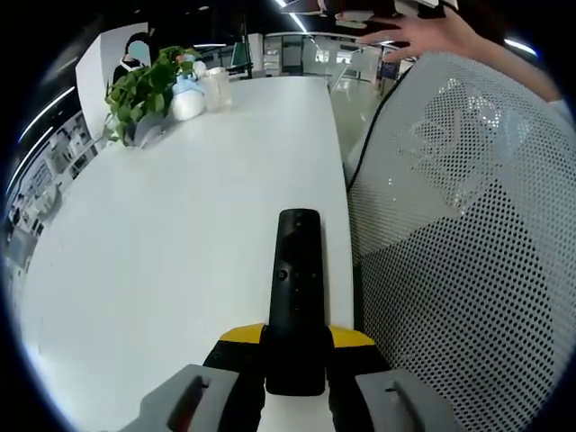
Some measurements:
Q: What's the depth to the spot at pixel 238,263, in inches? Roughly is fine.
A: about 6 inches
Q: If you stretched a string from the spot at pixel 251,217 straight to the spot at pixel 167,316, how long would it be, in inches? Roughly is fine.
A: about 5 inches
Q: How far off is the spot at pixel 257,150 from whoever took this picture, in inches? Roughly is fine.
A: about 10 inches
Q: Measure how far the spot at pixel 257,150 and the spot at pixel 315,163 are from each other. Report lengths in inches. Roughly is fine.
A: about 3 inches
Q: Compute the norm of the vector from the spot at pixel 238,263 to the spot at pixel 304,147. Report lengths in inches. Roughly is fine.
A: about 7 inches
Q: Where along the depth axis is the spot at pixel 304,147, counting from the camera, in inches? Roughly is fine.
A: about 10 inches
